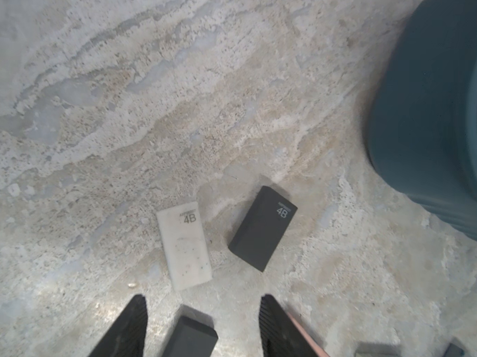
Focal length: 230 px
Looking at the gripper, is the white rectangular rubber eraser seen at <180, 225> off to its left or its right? Left.
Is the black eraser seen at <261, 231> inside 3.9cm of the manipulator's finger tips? No.
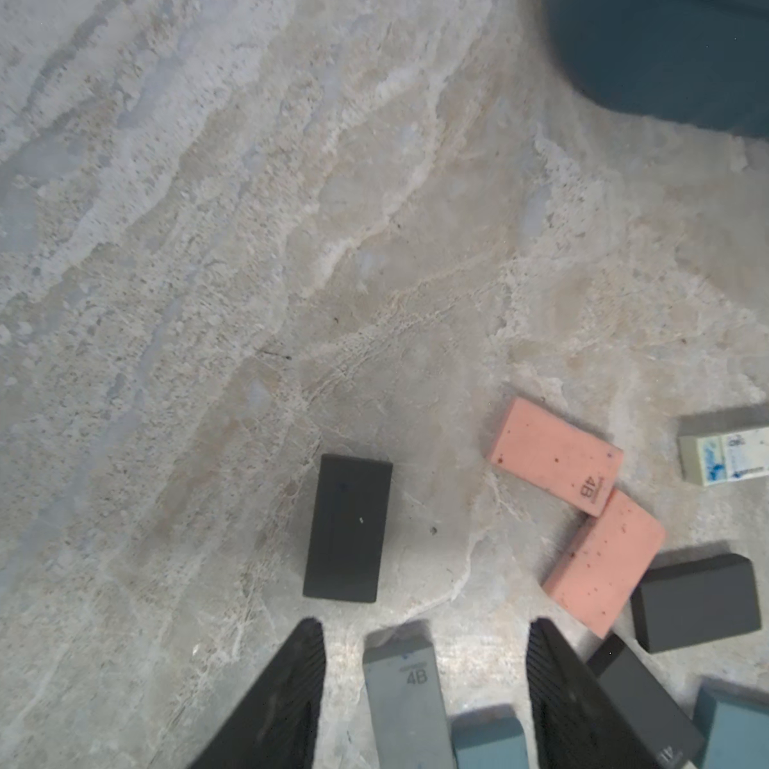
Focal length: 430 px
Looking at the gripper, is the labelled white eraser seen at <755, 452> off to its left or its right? Right.
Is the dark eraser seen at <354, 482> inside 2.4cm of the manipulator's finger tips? No.
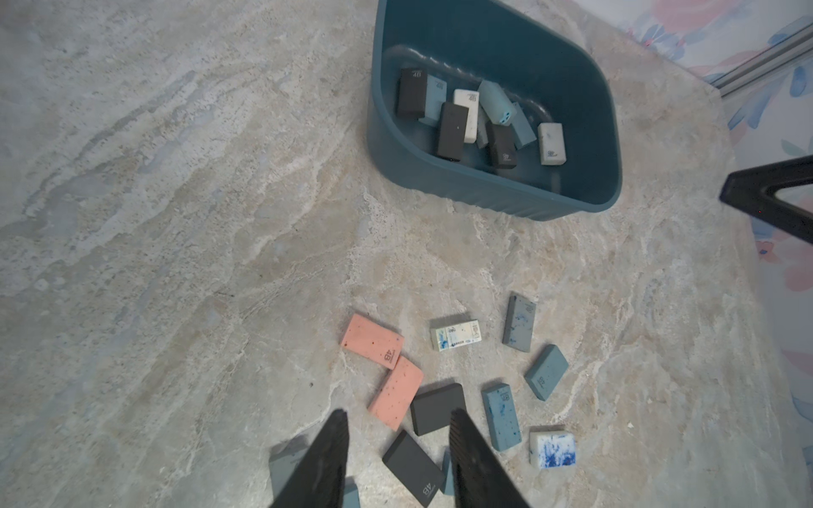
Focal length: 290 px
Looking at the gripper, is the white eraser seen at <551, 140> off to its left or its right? Right.
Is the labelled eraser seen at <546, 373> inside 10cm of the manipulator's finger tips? No.
